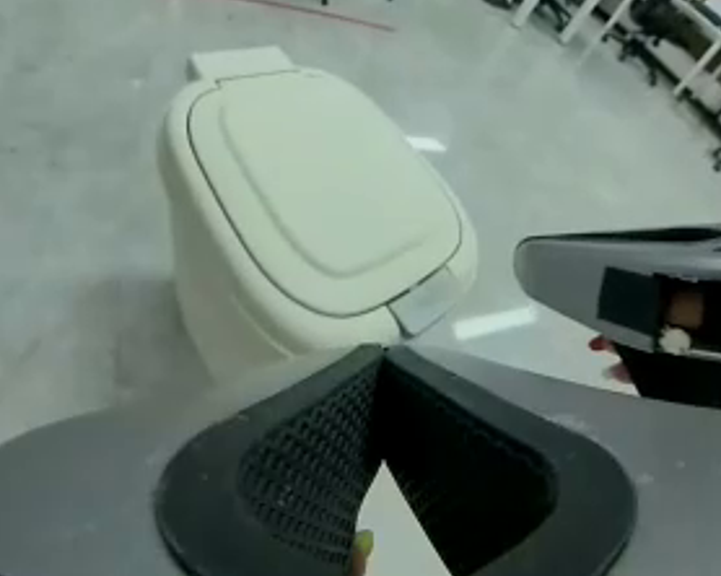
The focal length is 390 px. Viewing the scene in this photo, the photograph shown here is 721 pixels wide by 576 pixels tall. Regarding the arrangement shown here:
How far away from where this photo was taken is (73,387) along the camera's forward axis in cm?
47.7

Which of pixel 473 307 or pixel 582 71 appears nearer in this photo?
pixel 473 307

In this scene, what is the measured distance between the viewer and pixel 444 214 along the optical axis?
0.312 metres

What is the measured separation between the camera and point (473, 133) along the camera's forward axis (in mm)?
1083

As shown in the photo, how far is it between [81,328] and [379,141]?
1.605 feet

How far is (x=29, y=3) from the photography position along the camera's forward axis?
0.653 m

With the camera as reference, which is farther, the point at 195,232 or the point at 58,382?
the point at 58,382

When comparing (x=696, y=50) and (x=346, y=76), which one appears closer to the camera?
(x=346, y=76)

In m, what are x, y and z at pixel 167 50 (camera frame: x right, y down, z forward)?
(-0.485, -0.546, 0.774)

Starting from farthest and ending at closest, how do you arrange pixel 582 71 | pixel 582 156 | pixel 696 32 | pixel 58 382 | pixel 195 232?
1. pixel 696 32
2. pixel 582 71
3. pixel 582 156
4. pixel 58 382
5. pixel 195 232

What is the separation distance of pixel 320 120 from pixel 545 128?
1.303 m

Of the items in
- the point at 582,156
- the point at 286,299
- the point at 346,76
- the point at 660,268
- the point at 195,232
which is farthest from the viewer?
the point at 582,156

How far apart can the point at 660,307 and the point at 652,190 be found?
177.4cm

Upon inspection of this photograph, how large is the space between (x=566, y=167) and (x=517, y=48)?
905mm

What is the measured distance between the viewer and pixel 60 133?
59.2 centimetres

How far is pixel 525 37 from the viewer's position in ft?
5.809

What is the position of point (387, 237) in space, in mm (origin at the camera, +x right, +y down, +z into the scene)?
(19, -35, 275)

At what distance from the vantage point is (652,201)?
136.6cm

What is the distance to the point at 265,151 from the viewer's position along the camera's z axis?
26.6 cm

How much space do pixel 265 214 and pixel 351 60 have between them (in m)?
1.006

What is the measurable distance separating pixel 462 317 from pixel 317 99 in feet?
1.838

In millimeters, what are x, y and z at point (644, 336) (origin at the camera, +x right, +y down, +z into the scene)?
(96, 22, 122)

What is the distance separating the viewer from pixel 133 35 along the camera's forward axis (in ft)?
2.460
